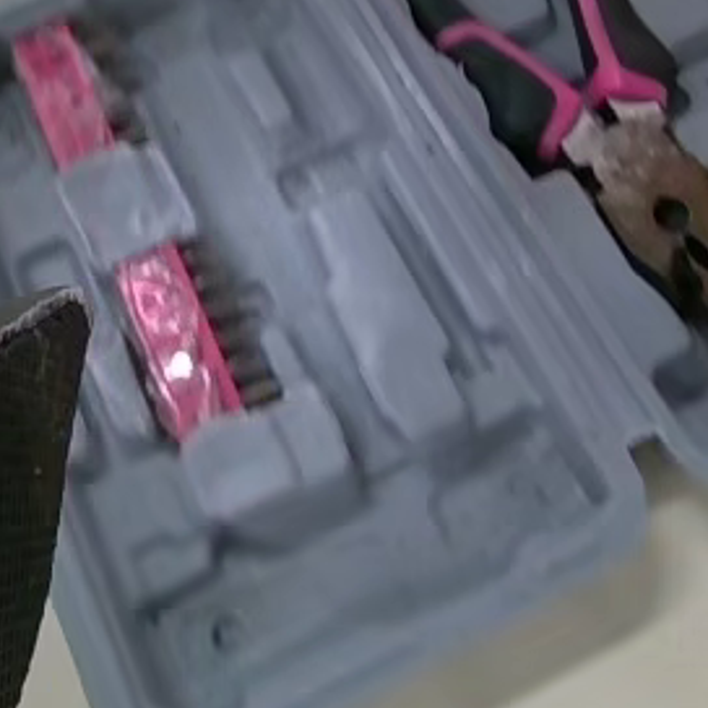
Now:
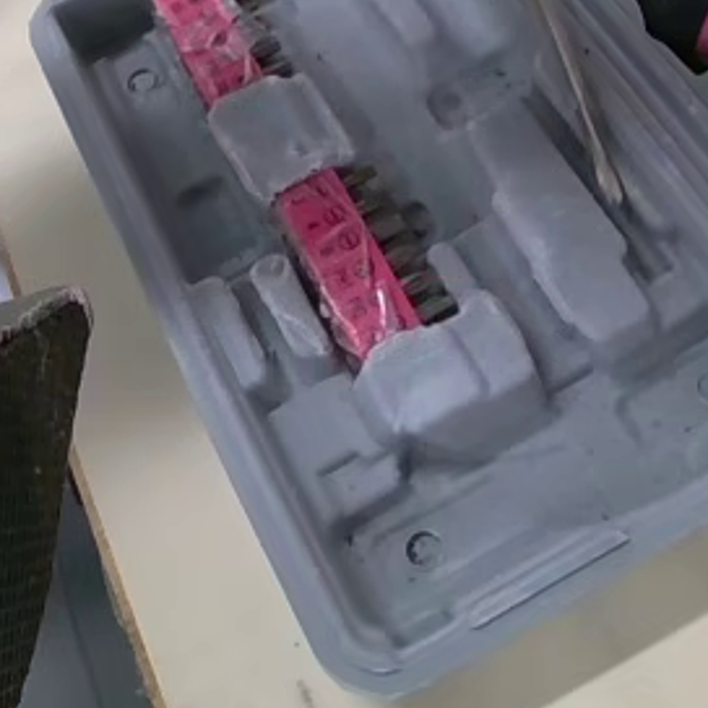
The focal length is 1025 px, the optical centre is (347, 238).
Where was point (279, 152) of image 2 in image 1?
[123, 221]
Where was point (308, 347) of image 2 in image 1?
[131, 424]
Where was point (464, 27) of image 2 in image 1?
[320, 111]
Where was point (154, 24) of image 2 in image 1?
[14, 80]
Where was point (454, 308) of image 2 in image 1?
[278, 393]
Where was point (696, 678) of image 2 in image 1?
out of view
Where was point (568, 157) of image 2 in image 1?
[403, 252]
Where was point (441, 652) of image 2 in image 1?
out of view
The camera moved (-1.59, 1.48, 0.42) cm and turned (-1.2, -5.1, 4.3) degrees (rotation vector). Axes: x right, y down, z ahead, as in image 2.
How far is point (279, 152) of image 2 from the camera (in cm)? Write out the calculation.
In image 1: (123, 221)
Lens distortion: small
Without the rotation = (123, 221) rotated by (1.2, 5.1, -4.3) degrees = (215, 213)
Parallax in x = 215 − 279 = -64 px
Pixels from centre = 215 − 347 = -132 px
Depth = (focal length × move right − pixels from centre × move ahead) / parallax = (1025 × (-1.59) − (-132) × 0.42) / (-64) = (-1629.75 − (-55.44)) / (-64) = -1574.31 / (-64) = 24.6 cm
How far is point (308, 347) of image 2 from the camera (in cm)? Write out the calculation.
In image 1: (131, 424)
Lens distortion: small
Without the rotation = (131, 424) rotated by (1.2, 5.1, -4.3) degrees = (239, 411)
Parallax in x = 239 − 308 = -69 px
Pixels from centre = 239 − 347 = -108 px
Depth = (focal length × move right − pixels from centre × move ahead) / parallax = (1025 × (-1.59) − (-108) × 0.42) / (-69) = (-1629.75 − (-45.36)) / (-69) = -1584.39 / (-69) = 23.0 cm
